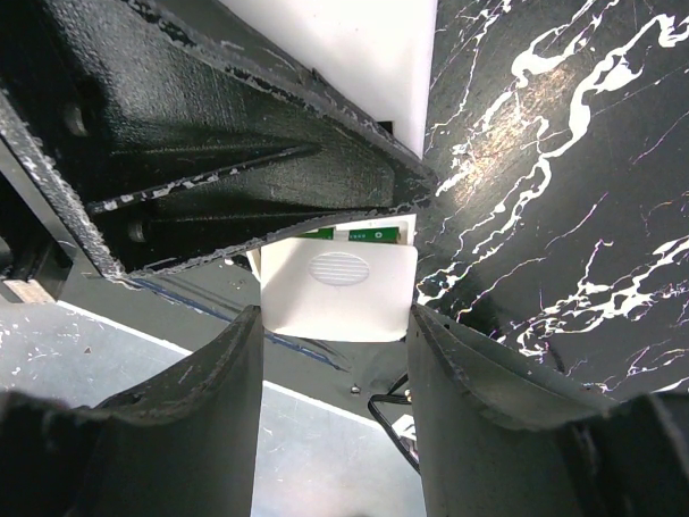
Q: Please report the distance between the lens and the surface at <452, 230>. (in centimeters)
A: approximately 31.4 centimeters
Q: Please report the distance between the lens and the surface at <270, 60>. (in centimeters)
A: approximately 8.2 centimeters
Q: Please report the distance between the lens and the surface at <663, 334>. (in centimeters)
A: approximately 36.9 centimeters
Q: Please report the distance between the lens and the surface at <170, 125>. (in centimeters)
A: approximately 9.1 centimeters
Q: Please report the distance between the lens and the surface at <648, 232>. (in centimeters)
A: approximately 30.6 centimeters
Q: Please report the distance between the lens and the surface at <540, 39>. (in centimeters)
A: approximately 23.3 centimeters
